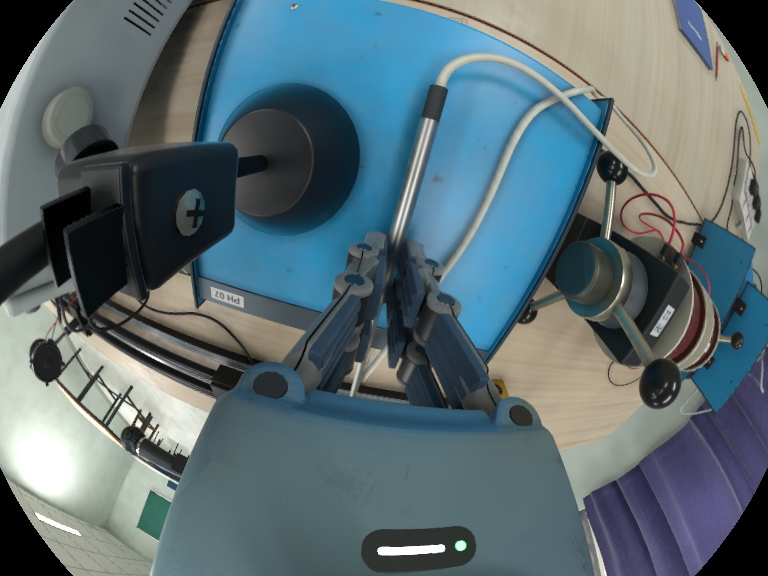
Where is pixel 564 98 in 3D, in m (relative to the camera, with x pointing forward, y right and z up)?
(0.099, 0.112, 0.118)

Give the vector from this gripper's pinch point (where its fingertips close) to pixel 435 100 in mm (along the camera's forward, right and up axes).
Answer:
(-45, 24, 93)

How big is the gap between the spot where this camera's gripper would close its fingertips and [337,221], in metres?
0.055

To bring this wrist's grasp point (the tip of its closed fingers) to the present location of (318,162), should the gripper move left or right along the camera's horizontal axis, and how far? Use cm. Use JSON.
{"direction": "left", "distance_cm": 3.6}

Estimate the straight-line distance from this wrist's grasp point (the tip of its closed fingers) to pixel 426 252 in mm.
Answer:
44

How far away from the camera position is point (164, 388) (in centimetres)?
50.6

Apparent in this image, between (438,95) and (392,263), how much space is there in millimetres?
99

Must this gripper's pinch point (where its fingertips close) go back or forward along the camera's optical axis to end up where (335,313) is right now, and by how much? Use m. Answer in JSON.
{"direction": "back", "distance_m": 0.072}

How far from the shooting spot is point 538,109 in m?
0.113

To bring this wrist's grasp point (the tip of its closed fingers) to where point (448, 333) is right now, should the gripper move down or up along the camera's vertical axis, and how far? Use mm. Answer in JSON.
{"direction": "down", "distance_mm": 18}

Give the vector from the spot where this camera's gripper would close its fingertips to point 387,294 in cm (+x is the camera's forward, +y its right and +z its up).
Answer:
(1.5, 0.1, -0.6)

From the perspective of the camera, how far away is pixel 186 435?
280.3 centimetres

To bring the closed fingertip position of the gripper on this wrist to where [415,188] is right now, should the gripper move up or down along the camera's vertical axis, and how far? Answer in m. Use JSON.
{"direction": "up", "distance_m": 0.051}

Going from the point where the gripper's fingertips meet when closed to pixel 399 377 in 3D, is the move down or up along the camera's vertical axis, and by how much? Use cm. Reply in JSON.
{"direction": "down", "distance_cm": 4.5}

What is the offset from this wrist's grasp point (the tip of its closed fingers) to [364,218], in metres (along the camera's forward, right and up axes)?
(0.014, -0.014, 0.043)

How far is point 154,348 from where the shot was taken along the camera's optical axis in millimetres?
337

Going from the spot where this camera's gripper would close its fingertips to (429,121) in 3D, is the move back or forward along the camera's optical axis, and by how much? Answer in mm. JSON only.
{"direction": "back", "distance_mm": 39}

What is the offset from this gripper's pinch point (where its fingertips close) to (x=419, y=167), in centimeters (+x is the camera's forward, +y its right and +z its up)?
(-2.6, 1.7, 6.1)
